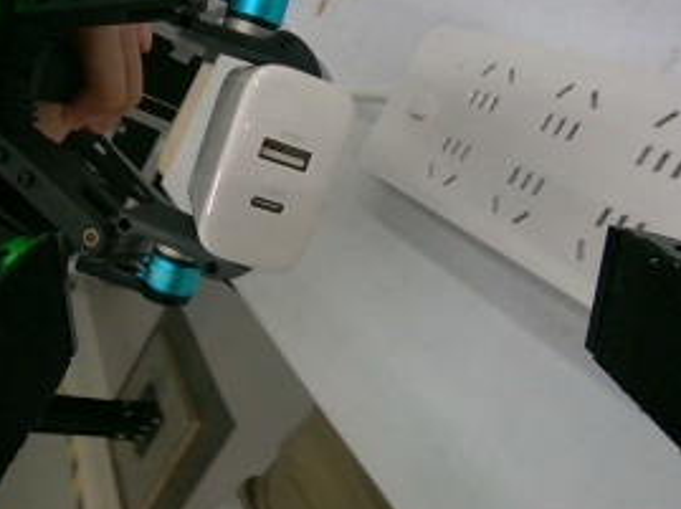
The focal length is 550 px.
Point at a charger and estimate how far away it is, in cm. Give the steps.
Pixel: (272, 165)
Edges: (231, 262), (299, 71)
Size in the image = sqrt((299 - 231)**2 + (262 - 71)**2) = 203 px
Actual size ~ 4.7 cm
Distance = focal length * actual size / size in the image = 550 * 4.7 / 203 = 12.7 cm
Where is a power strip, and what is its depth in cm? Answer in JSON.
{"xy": [593, 165], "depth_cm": 20.7}
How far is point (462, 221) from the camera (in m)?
0.25
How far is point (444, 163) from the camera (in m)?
0.26
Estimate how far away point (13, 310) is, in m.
0.08
